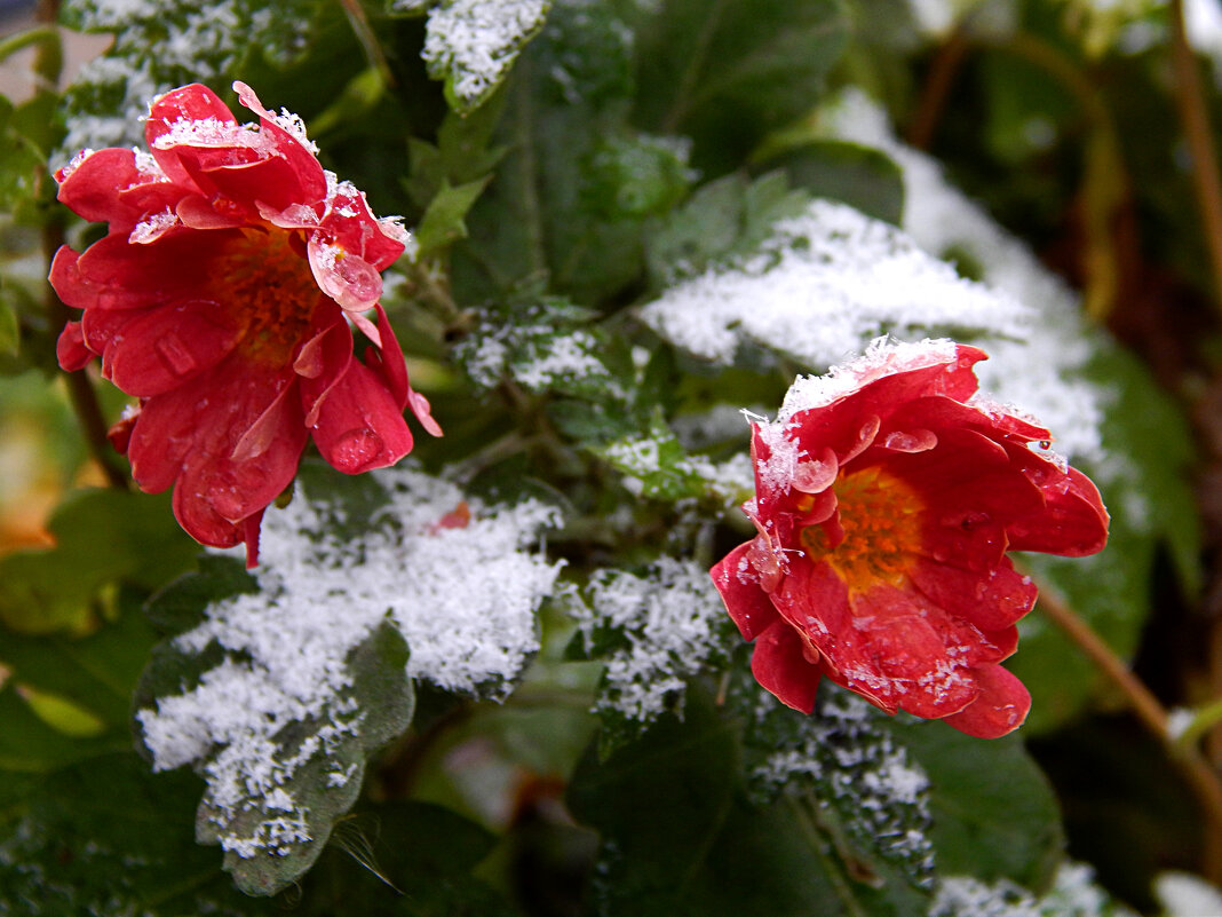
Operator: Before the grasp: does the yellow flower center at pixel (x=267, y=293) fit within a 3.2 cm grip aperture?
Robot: yes
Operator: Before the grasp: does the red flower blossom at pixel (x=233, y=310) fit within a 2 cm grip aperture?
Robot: no
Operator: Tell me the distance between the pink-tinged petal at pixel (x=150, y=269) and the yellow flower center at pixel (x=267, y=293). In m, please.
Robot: roughly 0.013 m
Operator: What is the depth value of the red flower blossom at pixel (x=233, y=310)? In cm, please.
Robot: I'd estimate 14.8 cm.
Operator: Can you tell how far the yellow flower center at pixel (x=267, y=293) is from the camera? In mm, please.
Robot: Close to 148 mm.
